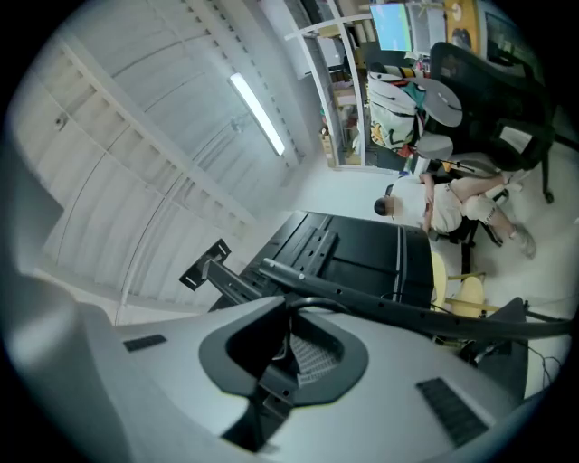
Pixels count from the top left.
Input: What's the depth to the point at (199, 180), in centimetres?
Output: 129.4 centimetres
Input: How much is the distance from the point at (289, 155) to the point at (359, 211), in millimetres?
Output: 1962 millimetres
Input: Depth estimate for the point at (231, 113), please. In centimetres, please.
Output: 145.7 centimetres
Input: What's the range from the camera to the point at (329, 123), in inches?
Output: 63.2 inches
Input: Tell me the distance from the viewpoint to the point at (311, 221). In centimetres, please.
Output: 71.1 centimetres
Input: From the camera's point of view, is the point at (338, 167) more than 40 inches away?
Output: yes
